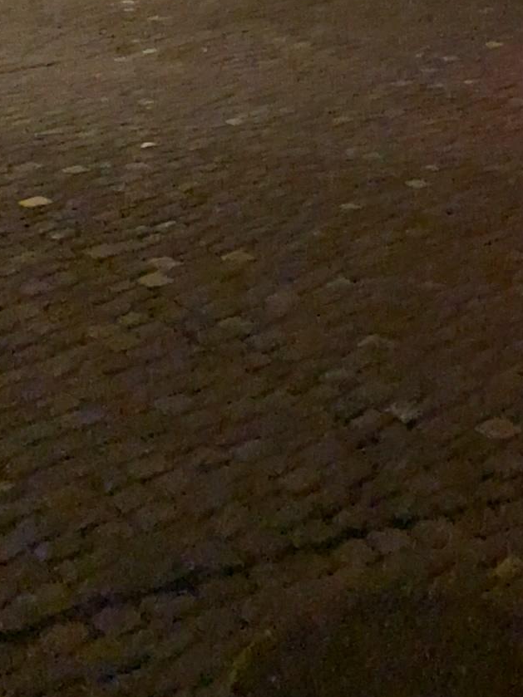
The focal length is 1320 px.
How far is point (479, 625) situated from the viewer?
5.58ft

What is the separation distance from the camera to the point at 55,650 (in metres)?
2.33

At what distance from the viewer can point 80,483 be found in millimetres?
2851

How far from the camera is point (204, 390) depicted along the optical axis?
325 centimetres

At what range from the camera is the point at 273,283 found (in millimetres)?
3851

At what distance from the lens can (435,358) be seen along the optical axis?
3.42m

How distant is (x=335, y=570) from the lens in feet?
8.44

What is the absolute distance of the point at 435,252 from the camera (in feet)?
13.4

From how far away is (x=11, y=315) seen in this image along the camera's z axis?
3.63 metres
